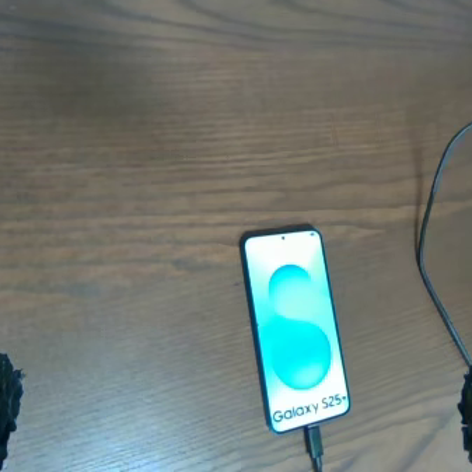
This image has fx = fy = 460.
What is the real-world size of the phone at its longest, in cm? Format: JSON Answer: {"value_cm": 15.9}
